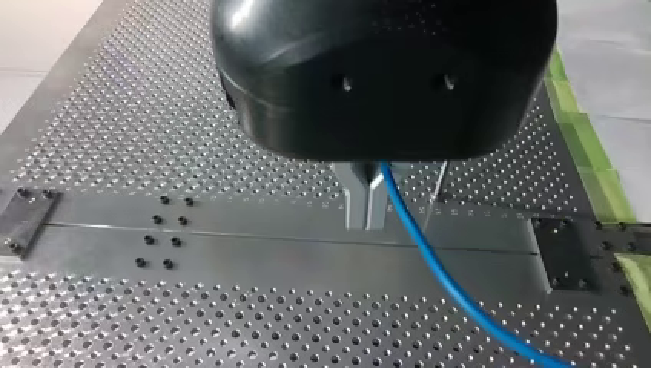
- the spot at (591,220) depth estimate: 57.4 centimeters
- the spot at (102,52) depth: 77.8 centimeters
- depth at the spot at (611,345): 46.9 centimeters
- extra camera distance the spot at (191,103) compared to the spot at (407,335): 22.5 centimeters
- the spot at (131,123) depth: 66.6 centimeters
